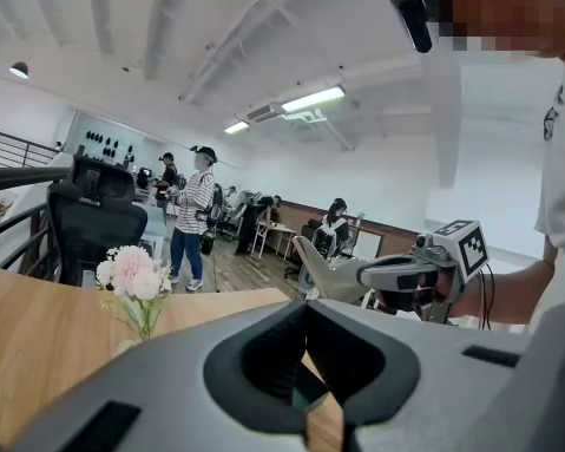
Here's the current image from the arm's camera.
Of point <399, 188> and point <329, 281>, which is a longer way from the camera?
point <399, 188>
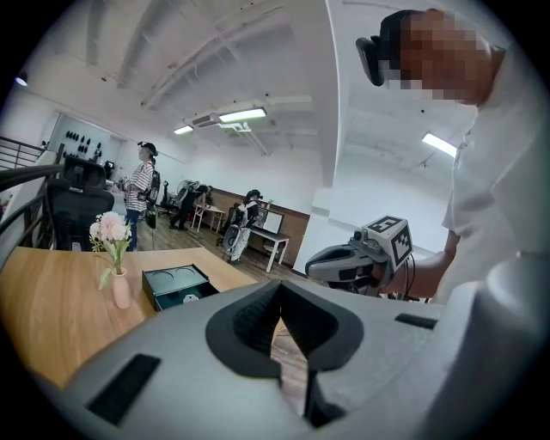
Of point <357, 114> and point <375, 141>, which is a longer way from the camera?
point <375, 141>
